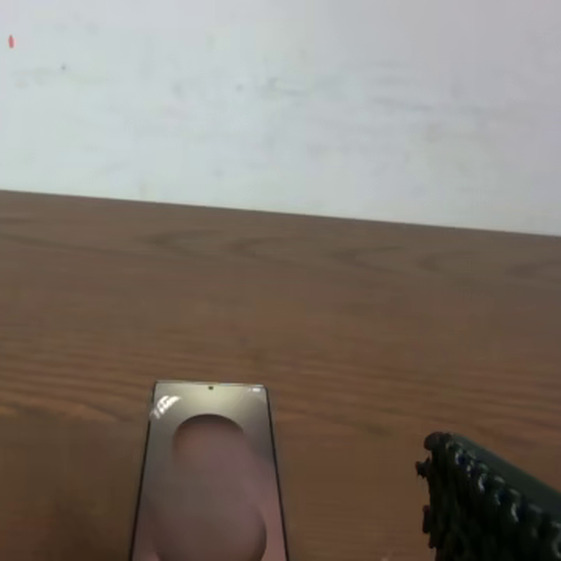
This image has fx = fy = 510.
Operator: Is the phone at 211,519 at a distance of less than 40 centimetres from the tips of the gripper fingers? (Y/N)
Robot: Y
